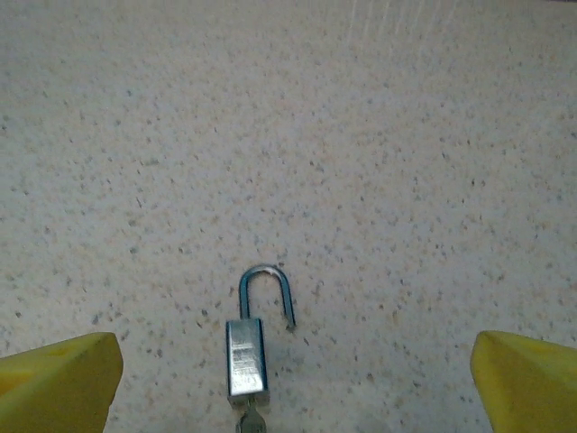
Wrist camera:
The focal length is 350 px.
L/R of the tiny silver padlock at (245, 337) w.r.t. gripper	left
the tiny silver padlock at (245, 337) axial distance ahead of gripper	2.9 cm
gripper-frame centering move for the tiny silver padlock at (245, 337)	1.8 cm to the left and 2.4 cm down
